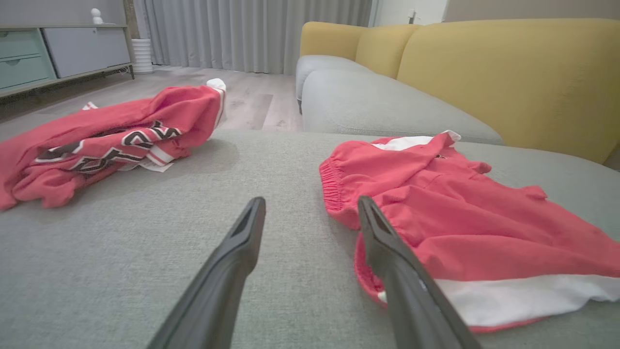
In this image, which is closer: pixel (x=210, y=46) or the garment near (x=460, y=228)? The closer one is the garment near (x=460, y=228).
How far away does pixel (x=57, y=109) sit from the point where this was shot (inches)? 58.7 inches from the camera.
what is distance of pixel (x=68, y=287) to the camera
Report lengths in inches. Its depth is about 6.3 inches.
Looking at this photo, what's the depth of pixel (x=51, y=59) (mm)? I'd say 1484 millimeters.
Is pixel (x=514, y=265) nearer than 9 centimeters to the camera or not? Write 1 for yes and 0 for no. 0
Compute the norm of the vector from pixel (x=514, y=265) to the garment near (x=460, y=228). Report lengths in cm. About 4.7 centimeters.
